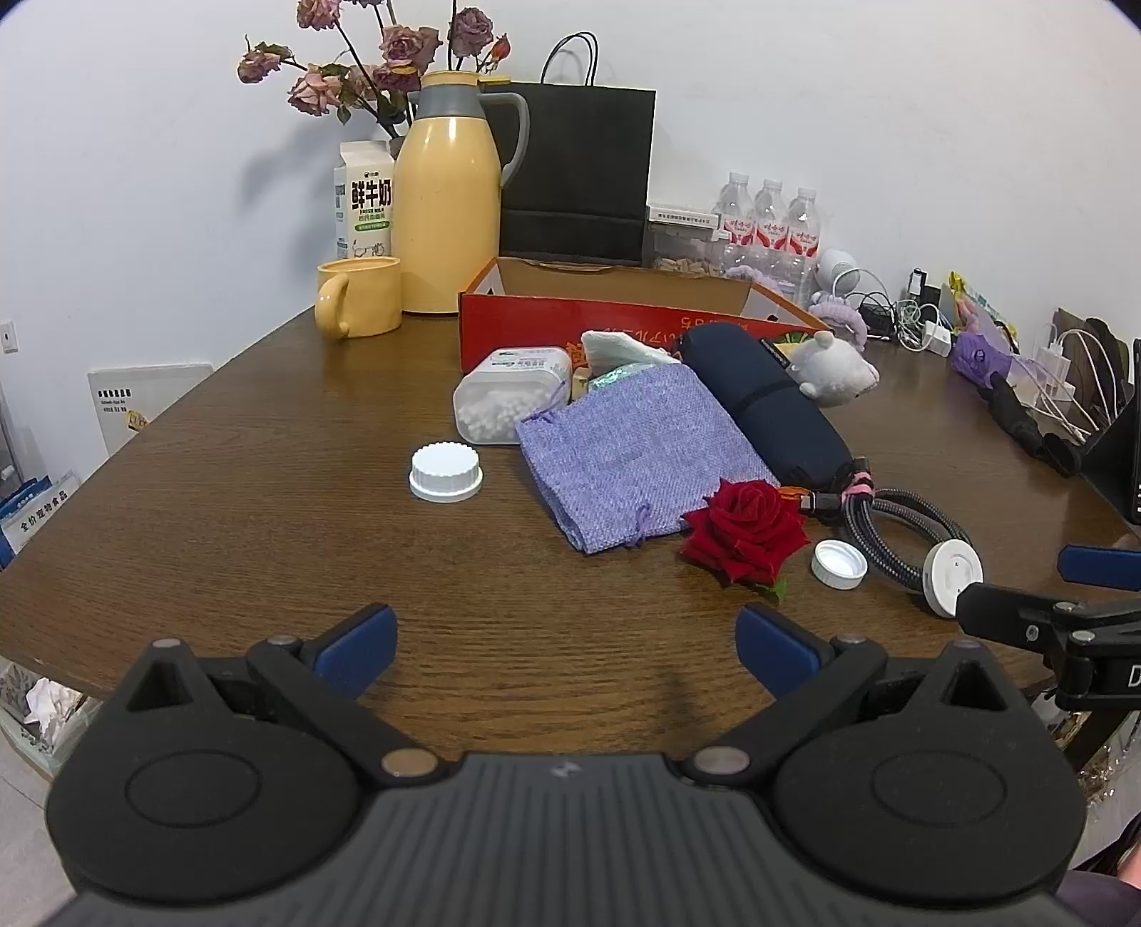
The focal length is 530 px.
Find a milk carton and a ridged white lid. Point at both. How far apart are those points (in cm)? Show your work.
Milk carton: pixel (364, 197), depth: about 61.0 cm
Ridged white lid: pixel (446, 473), depth: about 27.4 cm
Offset in the image plane: about 42.9 cm
Depth offset = 61.0 - 27.4 = 33.6 cm
Straight-line distance = sqrt(offset in the image plane^2 + depth offset^2) = sqrt(42.9^2 + 33.6^2) = 54.5 cm
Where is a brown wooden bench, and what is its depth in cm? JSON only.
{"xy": [215, 500], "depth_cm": 25.9}
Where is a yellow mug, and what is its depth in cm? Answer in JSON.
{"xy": [361, 296], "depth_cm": 50.3}
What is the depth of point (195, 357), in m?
0.876
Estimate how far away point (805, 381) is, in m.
0.332
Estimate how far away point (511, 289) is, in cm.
61.1
